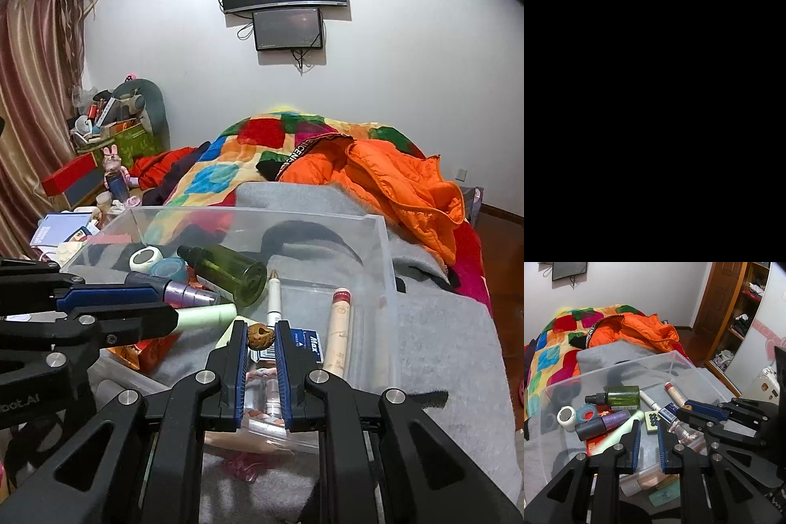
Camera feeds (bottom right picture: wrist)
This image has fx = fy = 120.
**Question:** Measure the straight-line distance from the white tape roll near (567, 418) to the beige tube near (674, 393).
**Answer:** 203 millimeters

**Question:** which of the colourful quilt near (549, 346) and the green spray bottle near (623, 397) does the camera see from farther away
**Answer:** The colourful quilt

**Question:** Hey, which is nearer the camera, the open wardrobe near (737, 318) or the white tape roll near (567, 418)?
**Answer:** The white tape roll

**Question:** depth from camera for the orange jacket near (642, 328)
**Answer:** 399 millimeters

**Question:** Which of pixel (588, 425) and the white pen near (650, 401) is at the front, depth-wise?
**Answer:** Pixel (588, 425)

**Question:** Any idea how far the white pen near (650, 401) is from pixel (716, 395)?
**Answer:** 113 millimeters

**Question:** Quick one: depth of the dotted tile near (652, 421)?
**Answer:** 191 millimeters

